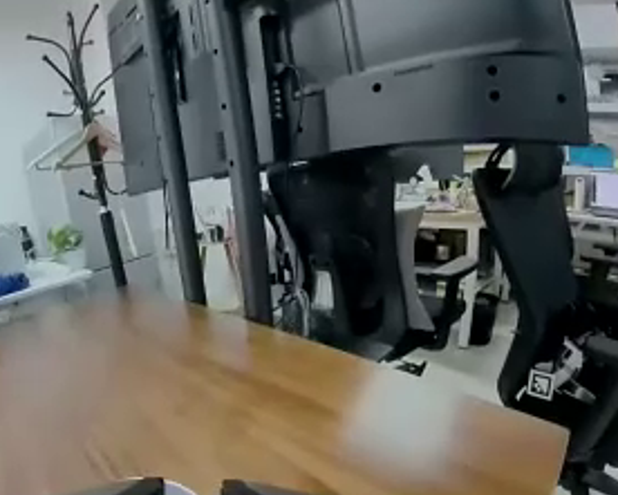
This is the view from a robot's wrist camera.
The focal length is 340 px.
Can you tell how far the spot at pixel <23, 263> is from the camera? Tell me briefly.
38.4 inches, roughly.
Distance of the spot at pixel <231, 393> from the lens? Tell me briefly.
Roughly 12.6 inches from the viewpoint.
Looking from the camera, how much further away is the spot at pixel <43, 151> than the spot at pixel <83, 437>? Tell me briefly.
The spot at pixel <43, 151> is 45.1 inches farther back.
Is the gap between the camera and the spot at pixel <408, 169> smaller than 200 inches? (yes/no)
Yes
